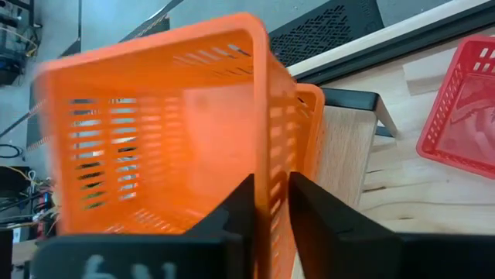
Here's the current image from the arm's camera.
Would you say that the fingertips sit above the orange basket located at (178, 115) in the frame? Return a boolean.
False.

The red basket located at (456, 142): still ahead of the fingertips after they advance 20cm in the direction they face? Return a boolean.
false

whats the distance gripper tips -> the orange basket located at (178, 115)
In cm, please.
Estimated at 13.3cm.

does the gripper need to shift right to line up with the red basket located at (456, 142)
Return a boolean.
true

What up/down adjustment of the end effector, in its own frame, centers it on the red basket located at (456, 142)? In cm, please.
Shift 3.9cm down.

